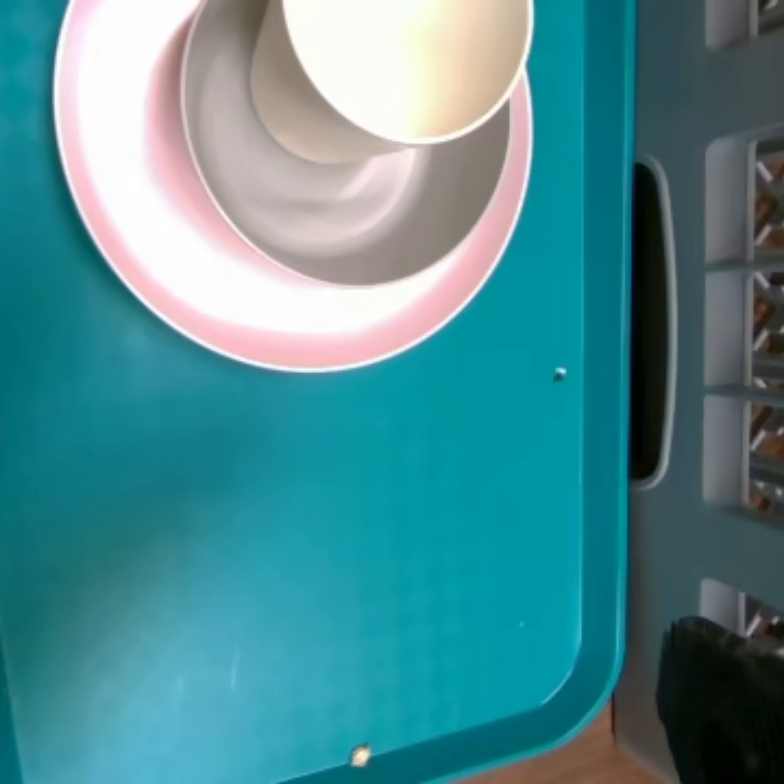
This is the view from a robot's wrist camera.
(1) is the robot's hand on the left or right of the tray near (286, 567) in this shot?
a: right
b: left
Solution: a
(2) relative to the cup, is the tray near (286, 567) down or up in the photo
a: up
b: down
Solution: b
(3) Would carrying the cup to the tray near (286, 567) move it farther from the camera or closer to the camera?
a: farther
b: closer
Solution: a
